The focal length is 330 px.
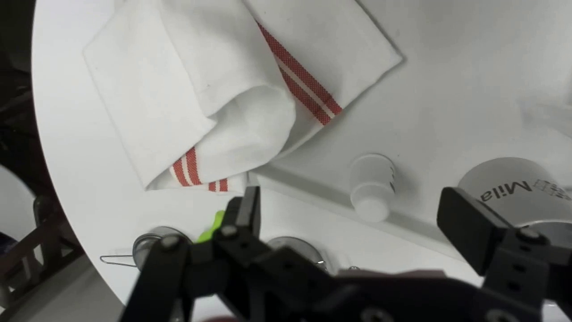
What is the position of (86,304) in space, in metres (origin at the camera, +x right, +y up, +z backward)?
(-0.769, -0.552, -1.266)

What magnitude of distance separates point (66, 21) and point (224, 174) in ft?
0.879

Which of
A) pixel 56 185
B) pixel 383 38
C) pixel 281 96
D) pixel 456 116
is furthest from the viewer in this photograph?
pixel 56 185

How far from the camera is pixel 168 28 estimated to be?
0.269 metres

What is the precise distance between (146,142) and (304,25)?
0.190m

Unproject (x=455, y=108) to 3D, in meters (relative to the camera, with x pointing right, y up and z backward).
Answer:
(0.154, 0.048, -0.297)

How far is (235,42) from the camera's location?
249mm

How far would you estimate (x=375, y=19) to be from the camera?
0.283 m

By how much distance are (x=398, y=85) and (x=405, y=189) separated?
0.111 m

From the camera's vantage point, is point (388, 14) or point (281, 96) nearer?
point (281, 96)

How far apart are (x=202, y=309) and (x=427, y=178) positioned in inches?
15.76

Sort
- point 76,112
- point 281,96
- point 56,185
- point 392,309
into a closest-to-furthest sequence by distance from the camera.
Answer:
point 392,309, point 281,96, point 76,112, point 56,185

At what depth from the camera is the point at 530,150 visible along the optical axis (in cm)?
29.7

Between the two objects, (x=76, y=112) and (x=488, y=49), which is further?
(x=76, y=112)

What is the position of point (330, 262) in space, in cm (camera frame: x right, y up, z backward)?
(5.7, -12.8, -41.5)

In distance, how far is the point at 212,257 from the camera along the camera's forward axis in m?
0.111

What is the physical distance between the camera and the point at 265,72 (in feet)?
0.793

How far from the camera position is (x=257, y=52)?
0.254m

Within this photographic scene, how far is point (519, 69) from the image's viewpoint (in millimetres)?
273

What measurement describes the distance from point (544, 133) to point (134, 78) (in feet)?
1.228

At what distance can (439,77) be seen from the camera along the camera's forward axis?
0.290 meters

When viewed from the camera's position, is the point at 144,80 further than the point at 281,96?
Yes
